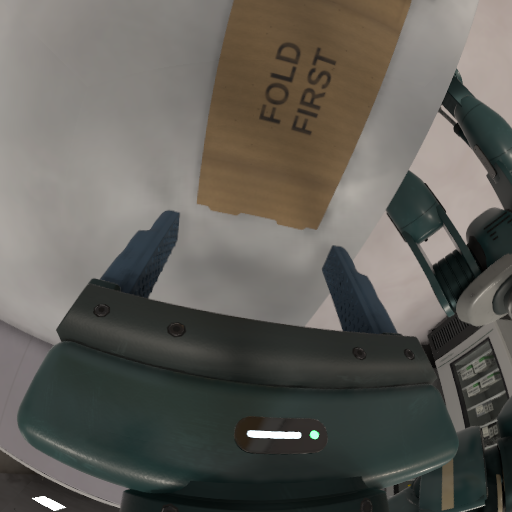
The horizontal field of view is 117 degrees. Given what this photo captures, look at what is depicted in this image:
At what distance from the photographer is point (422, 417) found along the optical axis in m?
0.05

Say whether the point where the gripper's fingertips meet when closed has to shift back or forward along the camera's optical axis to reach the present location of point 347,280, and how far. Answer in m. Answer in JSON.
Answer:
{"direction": "back", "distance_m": 0.028}

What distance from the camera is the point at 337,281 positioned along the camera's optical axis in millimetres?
136

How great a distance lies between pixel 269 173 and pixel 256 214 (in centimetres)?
3.1

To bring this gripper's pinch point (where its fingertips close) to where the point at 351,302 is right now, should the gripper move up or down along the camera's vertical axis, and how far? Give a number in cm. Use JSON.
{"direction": "down", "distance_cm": 3.1}

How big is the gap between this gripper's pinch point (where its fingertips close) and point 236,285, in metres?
0.08

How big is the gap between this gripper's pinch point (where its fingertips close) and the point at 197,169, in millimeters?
58

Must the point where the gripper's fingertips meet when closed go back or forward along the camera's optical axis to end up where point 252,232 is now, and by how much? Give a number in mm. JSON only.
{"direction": "forward", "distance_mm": 26}

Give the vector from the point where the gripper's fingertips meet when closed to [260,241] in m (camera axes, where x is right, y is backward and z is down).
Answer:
(0.004, -0.032, -0.002)

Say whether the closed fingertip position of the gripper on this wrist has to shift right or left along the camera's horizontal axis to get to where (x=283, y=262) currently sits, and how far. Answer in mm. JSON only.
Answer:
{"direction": "right", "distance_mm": 22}

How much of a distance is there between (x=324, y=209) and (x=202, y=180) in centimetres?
8.0

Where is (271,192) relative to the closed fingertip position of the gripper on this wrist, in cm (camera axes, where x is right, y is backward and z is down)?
(1.0, 0.1, -3.1)

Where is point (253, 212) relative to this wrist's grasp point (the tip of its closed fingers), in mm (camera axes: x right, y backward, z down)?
(-1, -10, -20)

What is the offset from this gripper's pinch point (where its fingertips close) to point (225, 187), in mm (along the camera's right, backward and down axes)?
(-18, 2, -34)

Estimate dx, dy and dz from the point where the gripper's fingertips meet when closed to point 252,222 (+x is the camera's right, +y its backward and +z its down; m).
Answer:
(-0.002, -0.020, -0.015)

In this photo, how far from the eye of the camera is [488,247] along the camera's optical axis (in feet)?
1.01

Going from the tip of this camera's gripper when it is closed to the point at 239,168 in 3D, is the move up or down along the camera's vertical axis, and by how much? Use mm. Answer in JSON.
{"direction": "up", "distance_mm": 43}

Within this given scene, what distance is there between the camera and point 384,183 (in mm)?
144

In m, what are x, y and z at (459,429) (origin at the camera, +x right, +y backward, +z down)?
(1.744, -1.258, 1.487)

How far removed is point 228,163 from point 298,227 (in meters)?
0.07
